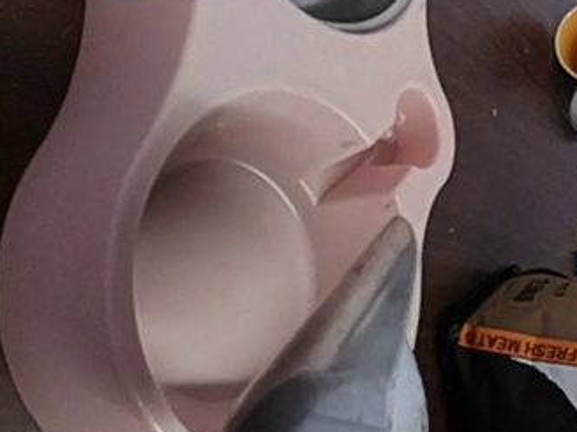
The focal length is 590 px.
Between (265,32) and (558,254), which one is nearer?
(265,32)

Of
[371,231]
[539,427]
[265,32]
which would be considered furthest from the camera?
[539,427]

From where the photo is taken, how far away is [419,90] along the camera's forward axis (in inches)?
9.68

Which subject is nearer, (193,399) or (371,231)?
(193,399)

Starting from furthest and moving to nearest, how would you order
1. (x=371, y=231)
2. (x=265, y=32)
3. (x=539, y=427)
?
(x=539, y=427), (x=371, y=231), (x=265, y=32)

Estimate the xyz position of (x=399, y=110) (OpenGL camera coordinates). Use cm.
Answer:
(4.6, 4.5, -24.5)

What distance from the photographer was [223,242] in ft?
0.714

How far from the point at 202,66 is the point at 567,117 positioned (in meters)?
0.470

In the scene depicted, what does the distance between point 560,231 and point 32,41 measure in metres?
0.459

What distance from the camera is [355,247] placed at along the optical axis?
0.781 ft

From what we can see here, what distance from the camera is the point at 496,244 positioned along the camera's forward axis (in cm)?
39.9

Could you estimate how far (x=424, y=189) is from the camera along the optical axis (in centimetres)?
24.2

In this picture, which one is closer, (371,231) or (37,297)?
(37,297)

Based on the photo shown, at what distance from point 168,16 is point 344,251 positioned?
0.118 metres

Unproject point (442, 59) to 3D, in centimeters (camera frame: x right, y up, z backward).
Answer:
(9.4, 10.2, -36.2)

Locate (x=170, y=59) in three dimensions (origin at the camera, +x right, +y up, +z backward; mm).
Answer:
(-34, 44, -163)

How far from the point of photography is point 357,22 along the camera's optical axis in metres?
0.225

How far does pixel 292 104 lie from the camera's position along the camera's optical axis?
19.8 centimetres

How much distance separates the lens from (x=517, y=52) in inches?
17.83

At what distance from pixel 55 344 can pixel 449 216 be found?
0.259 metres

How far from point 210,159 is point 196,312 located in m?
0.055

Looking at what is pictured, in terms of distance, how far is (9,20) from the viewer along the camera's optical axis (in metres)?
0.175

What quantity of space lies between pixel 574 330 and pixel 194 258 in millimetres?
216
